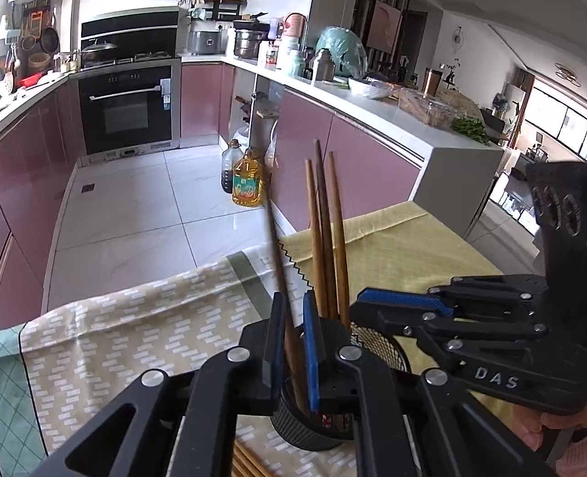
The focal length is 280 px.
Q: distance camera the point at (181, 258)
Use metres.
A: It's about 1.300 metres away.
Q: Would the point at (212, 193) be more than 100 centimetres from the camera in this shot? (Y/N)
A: Y.
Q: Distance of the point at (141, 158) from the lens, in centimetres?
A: Approximately 196.4 centimetres.
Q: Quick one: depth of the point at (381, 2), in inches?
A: Its depth is about 95.8 inches.
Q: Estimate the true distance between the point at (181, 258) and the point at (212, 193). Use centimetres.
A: Approximately 59.4 centimetres.
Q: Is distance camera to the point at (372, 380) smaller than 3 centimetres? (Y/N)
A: N.
